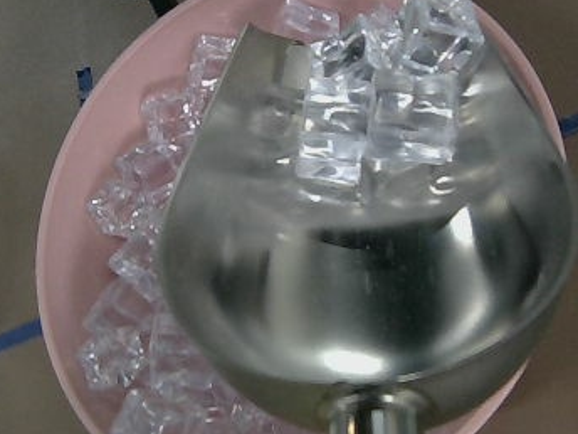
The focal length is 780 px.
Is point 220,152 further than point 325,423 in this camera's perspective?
Yes

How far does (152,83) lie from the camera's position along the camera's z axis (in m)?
0.345

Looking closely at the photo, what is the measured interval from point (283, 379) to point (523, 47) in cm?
26.5

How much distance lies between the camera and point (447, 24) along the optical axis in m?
0.202

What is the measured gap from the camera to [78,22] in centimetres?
50.7

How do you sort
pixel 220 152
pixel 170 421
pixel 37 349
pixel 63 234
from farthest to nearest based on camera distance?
1. pixel 37 349
2. pixel 63 234
3. pixel 170 421
4. pixel 220 152

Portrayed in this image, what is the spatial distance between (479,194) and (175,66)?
20.0cm

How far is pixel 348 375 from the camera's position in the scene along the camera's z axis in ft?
0.506

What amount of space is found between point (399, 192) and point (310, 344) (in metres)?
0.045

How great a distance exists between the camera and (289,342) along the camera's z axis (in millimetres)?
164

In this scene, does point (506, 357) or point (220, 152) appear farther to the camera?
point (220, 152)

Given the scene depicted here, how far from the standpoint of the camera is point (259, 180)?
7.51 inches

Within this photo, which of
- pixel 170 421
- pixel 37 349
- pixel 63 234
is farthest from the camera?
pixel 37 349

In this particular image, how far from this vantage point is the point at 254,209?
186mm

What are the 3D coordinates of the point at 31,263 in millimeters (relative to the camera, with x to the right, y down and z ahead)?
(-147, 26, 449)

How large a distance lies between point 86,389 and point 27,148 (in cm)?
22.6

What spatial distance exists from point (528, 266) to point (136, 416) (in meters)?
0.182

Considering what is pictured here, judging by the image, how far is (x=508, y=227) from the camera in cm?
17.1

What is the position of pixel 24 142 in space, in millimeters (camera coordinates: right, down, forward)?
(-165, -47, 488)

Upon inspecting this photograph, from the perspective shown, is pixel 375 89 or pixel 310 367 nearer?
pixel 310 367

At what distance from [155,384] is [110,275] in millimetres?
59

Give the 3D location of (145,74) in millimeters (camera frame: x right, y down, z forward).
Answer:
(-63, -63, 342)

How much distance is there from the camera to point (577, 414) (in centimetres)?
30.2
